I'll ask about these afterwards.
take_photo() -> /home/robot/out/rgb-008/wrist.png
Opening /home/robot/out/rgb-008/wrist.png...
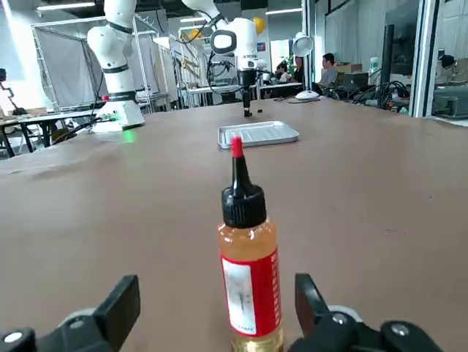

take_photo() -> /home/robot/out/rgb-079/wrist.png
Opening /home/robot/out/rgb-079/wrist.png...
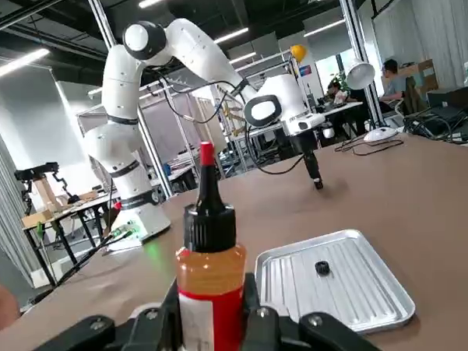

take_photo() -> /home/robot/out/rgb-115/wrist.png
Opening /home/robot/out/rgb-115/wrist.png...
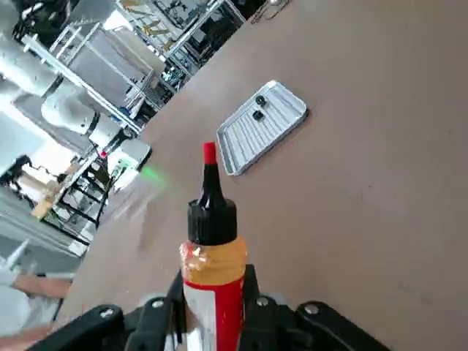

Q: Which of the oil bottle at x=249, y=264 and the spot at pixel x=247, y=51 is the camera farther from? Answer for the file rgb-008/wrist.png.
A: spot at pixel x=247, y=51
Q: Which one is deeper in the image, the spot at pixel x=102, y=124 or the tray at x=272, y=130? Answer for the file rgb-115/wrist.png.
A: spot at pixel x=102, y=124
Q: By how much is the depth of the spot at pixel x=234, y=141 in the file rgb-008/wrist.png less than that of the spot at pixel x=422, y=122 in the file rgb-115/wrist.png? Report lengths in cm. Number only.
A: 19.6
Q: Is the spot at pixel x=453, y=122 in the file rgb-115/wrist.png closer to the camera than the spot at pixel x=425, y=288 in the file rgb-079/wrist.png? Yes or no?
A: yes
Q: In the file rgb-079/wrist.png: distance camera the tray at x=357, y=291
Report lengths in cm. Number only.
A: 40.2
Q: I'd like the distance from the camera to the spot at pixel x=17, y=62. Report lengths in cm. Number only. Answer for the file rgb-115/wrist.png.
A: 88.6
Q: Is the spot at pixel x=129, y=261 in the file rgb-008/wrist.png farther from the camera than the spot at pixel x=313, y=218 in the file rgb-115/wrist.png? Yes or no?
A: no
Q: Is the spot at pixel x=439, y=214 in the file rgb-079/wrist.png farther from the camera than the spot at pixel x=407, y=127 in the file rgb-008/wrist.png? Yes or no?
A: no
